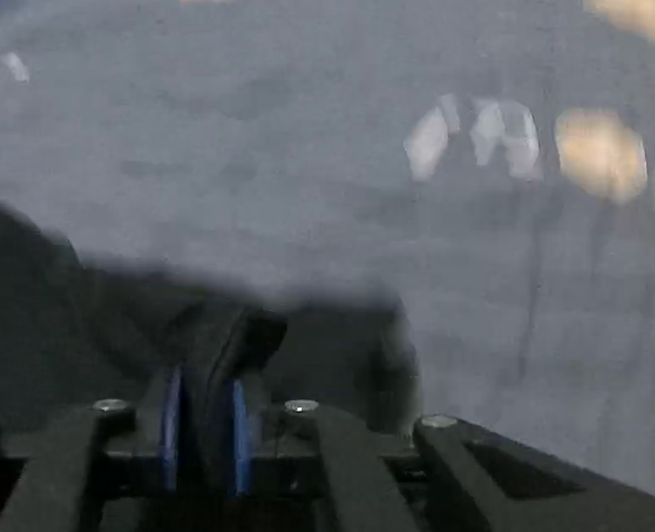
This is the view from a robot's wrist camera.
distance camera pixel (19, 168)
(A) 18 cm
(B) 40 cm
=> (B)
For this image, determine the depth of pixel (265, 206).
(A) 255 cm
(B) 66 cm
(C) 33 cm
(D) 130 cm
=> (C)
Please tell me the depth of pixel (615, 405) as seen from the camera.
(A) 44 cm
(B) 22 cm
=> (B)
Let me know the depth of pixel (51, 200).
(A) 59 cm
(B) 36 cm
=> (B)
